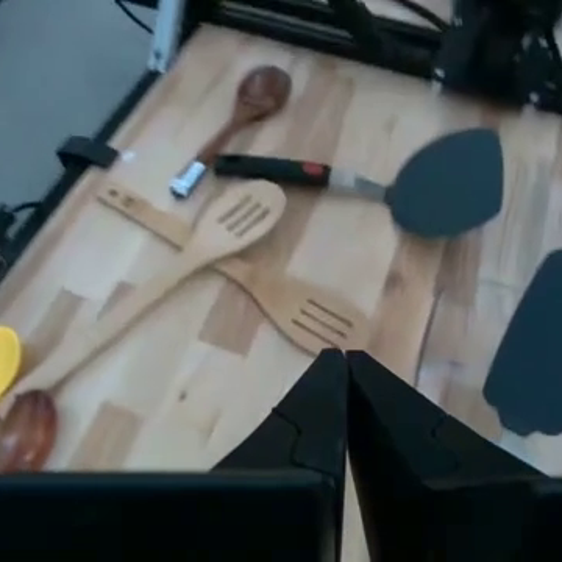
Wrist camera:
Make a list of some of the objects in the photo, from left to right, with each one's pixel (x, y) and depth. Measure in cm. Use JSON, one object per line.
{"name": "dark wooden spoon", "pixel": [264, 89], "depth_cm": 56.0}
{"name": "slotted wooden spatula", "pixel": [313, 317], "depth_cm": 43.6}
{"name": "black spatula", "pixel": [453, 184], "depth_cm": 46.9}

